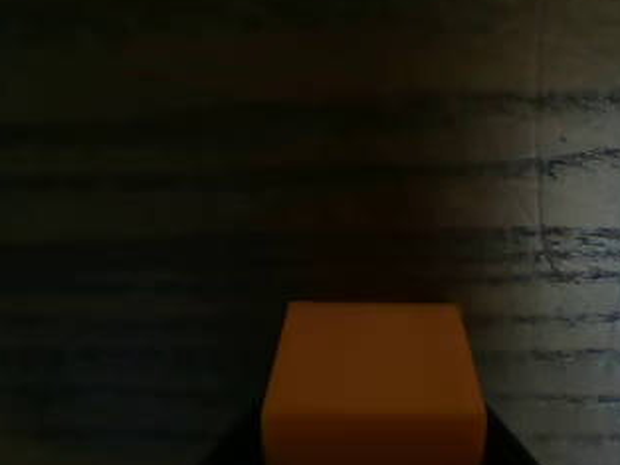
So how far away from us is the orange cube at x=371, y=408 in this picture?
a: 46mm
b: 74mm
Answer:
b
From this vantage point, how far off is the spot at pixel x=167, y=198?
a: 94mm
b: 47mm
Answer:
a
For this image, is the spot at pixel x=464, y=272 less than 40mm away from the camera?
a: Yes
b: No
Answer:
b
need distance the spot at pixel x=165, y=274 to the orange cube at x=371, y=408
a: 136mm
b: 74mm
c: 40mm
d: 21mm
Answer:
c
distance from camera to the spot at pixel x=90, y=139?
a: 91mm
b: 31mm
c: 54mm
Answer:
a
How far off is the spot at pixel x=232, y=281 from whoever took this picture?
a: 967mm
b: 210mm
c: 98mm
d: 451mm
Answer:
c
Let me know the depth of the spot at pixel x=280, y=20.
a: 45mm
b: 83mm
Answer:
b
